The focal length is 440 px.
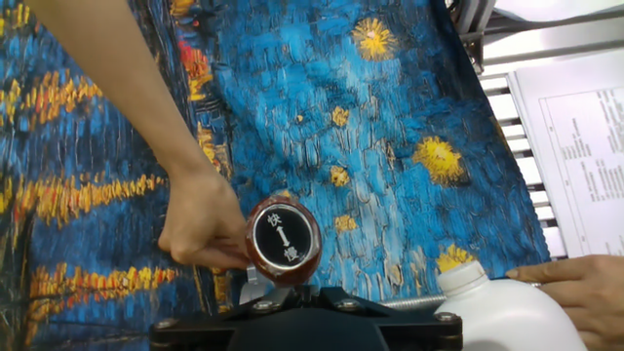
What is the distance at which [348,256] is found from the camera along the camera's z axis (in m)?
0.482

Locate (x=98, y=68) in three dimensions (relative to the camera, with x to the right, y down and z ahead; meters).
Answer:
(-0.182, -0.086, 0.372)

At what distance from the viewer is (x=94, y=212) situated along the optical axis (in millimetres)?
523

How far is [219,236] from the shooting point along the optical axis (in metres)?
0.426

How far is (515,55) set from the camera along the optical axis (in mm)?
535

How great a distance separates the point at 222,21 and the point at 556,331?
50.9cm

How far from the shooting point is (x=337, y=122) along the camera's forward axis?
0.530 meters

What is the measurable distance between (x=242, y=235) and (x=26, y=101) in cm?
37.4

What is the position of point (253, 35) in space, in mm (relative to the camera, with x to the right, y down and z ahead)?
(-80, -177, 576)

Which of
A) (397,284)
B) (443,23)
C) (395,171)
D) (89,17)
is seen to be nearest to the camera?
(89,17)

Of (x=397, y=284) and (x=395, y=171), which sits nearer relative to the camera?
(x=397, y=284)

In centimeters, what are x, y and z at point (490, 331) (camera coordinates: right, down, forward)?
(13.7, 12.5, 34.6)

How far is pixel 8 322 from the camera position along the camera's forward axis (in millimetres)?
492

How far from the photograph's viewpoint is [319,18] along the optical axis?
0.575 meters

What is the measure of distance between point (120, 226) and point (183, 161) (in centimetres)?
17.4

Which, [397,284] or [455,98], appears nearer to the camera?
[397,284]

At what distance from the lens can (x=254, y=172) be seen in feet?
1.708

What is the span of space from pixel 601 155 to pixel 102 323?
57.8cm

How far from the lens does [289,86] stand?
550mm

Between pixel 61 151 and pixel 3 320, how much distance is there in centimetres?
20.3

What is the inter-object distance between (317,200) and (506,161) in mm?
217

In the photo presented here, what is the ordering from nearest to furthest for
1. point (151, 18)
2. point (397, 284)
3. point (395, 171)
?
point (397, 284) → point (395, 171) → point (151, 18)

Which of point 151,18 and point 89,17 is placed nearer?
point 89,17
